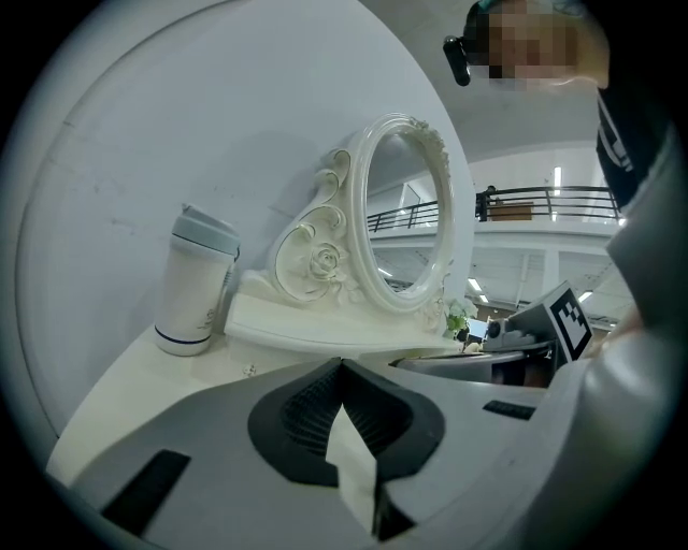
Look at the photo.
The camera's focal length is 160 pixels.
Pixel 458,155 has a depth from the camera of 83 centimetres.
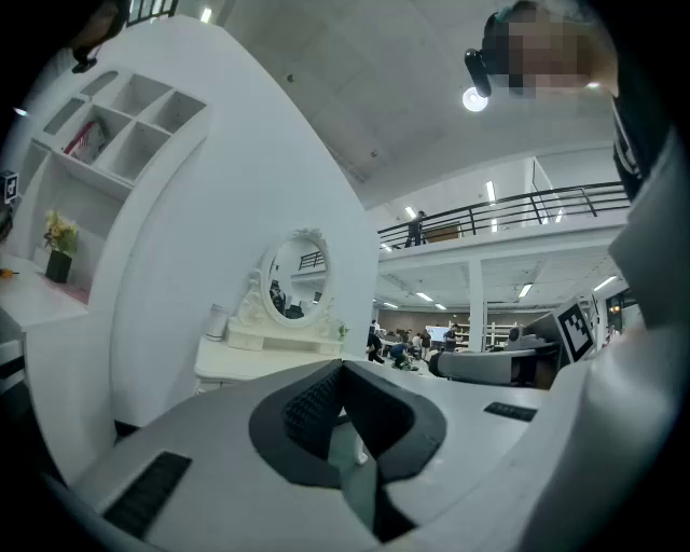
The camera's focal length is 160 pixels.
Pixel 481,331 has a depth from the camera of 207 centimetres.
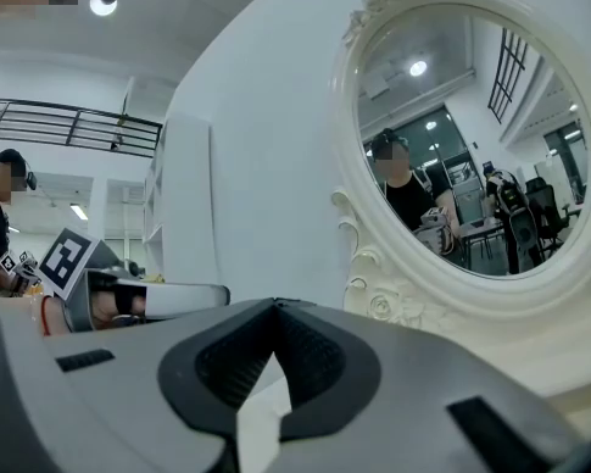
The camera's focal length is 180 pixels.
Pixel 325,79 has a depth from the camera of 41 centimetres.
